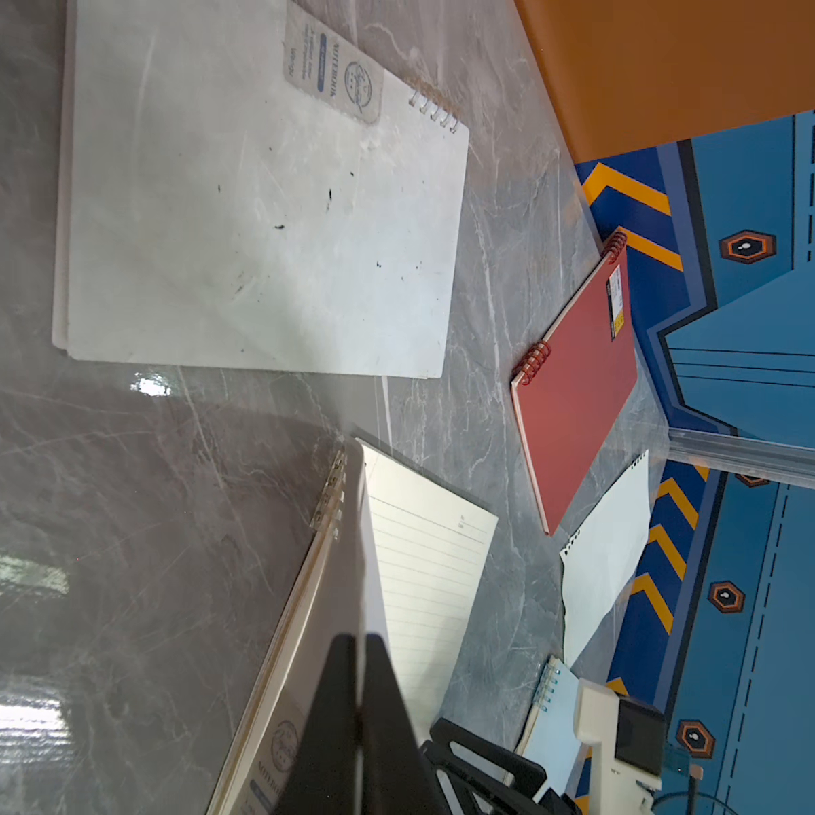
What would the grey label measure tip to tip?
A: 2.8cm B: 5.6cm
B
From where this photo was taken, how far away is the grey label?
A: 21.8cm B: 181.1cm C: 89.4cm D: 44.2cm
A
